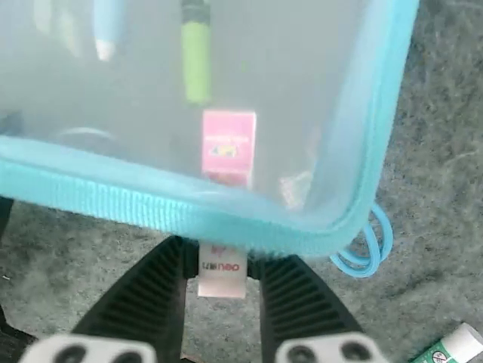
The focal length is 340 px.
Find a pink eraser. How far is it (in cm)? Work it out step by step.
Pixel: (223, 279)
Edges: (198, 269), (247, 271)
Span in the image = √((247 − 198)² + (271 − 269)²) = 49 px
Actual span ≈ 1.7 cm
Depth = focal length × actual span ÷ span in the image = 340 × 1.7 ÷ 49 = 11.8 cm
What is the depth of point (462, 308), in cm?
24.5
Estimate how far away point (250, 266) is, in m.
0.12
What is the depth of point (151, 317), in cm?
8.6
